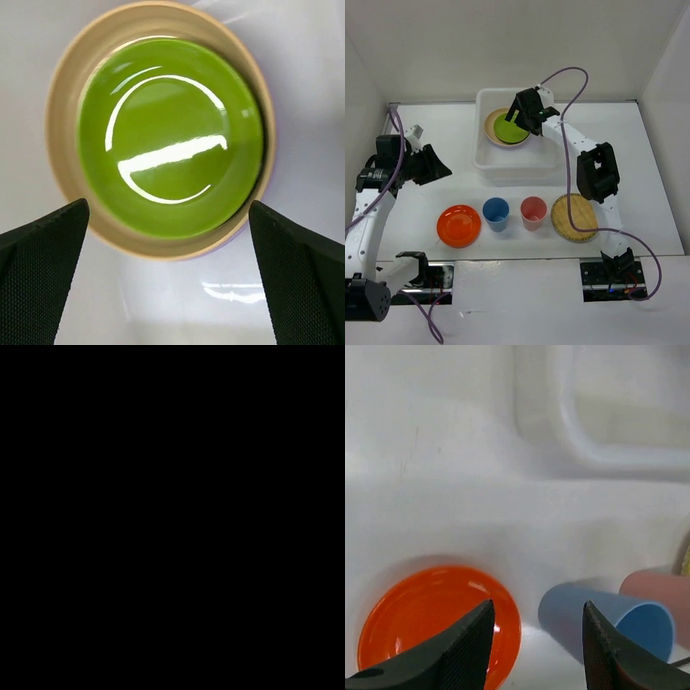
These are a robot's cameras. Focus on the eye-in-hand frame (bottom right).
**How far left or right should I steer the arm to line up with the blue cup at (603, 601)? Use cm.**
It comes to 5.3 cm to the right.

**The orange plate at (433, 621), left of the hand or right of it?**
Left, judging by the image.

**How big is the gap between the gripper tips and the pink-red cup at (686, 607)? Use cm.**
25.7 cm in a straight line.

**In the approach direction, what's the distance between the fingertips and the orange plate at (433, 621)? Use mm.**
Estimated 86 mm.

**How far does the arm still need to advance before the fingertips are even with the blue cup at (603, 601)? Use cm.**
Around 10.0 cm to go.

